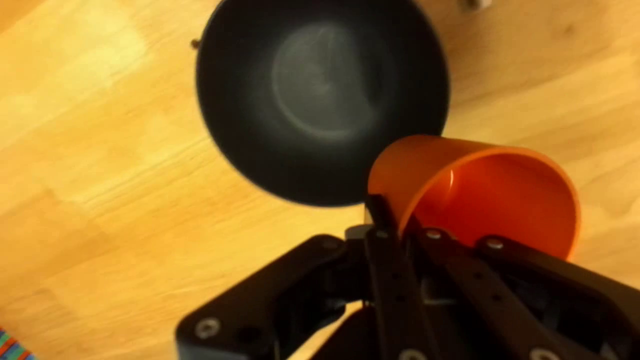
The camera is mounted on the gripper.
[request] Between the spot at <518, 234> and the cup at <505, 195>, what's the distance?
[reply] Approximately 0.022 meters
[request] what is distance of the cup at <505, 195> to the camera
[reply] Approximately 0.193 meters
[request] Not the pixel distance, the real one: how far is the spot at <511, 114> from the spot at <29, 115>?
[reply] Approximately 0.455 meters
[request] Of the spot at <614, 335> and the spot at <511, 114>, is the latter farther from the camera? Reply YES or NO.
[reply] YES
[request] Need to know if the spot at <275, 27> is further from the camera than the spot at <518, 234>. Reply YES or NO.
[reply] YES
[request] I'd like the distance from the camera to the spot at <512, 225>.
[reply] Approximately 0.186 meters
